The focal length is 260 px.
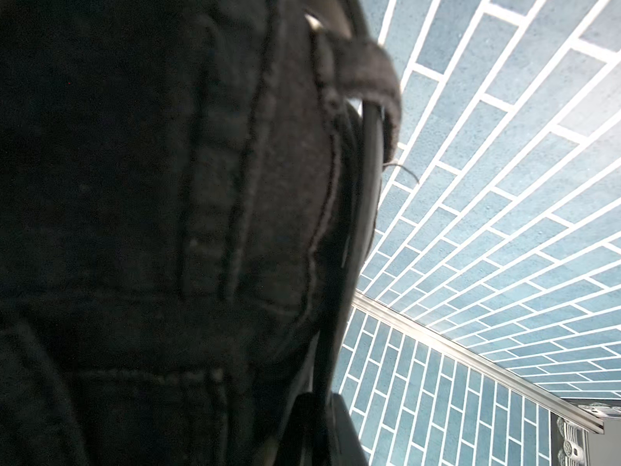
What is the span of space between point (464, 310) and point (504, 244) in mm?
245

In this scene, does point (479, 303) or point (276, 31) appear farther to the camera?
point (479, 303)

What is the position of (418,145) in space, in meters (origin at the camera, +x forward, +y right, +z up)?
(0.357, 0.151, 0.113)

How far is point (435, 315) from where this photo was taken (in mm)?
670

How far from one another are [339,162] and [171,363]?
63mm

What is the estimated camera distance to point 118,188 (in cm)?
5.7

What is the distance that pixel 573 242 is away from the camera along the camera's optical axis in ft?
1.17

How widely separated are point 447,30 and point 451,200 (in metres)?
0.22

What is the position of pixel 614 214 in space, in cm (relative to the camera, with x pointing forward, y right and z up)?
(30.4, 37.5, 2.2)

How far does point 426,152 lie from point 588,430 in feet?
3.07

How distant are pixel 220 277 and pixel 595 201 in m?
0.44

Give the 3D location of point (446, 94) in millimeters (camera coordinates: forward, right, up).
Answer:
(294, 157, 148)

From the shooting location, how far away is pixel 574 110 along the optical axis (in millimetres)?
253

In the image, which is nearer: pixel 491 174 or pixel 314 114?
pixel 314 114

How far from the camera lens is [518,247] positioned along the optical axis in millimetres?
405

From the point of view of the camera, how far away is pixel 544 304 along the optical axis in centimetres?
47.1

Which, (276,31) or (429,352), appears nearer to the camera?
(276,31)

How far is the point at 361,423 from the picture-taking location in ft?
2.01

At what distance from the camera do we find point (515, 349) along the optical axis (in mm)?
629

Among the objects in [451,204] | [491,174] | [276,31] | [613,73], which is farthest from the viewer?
[451,204]

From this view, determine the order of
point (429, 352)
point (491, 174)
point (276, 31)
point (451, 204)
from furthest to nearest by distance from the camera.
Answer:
point (429, 352), point (451, 204), point (491, 174), point (276, 31)

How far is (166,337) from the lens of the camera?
65 millimetres
